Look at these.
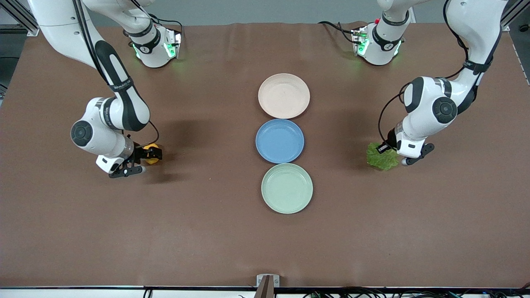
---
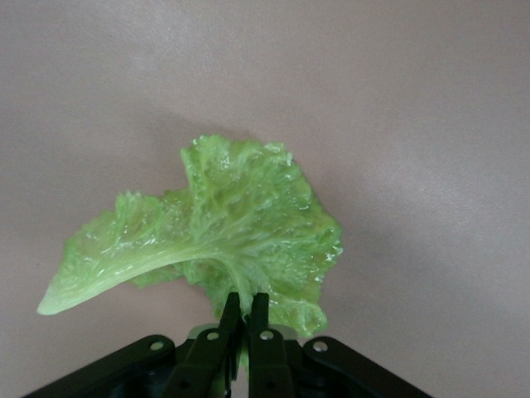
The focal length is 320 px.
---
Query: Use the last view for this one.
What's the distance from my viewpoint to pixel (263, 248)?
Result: 15.4 centimetres
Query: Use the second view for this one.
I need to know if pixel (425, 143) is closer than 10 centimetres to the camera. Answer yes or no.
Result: No
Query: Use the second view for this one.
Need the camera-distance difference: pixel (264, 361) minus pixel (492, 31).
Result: -8.8 centimetres
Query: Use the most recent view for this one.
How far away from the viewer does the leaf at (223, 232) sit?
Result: 14.7 centimetres
